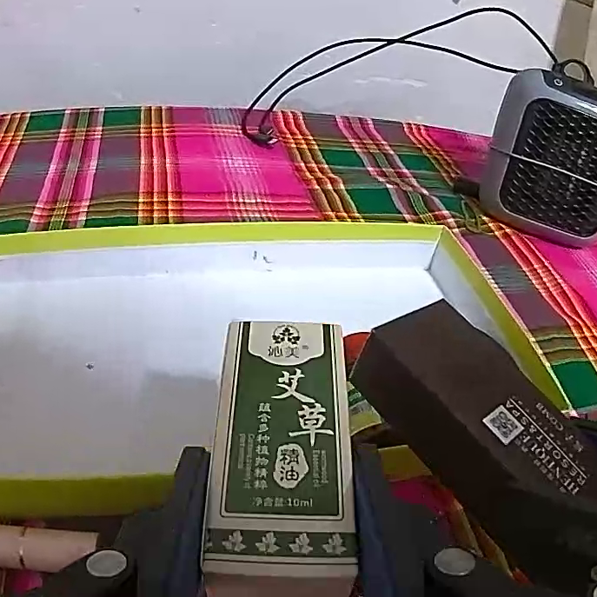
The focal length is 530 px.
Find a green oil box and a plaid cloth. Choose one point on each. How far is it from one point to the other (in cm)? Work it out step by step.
Green oil box: pixel (280, 432), depth ≈ 11.6 cm
Plaid cloth: pixel (129, 180), depth ≈ 38.2 cm
Difference in the image plane ≈ 17.3 cm
Depth difference = 38.2 − 11.6 = 26.6 cm
Straight-line distance = √(difference in the image plane² + depth difference²) = √(17.3² + 26.6²) = 31.7 cm
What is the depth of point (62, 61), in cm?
53.7
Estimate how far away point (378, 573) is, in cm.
8.2
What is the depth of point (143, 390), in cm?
23.9
